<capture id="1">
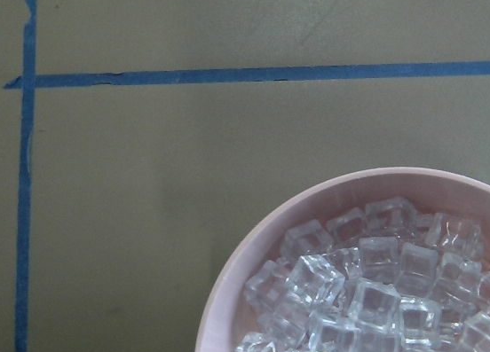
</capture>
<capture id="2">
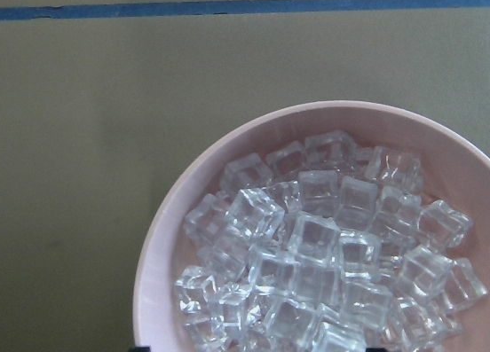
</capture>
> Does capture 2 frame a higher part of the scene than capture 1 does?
no
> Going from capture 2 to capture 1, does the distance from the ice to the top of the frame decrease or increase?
increase
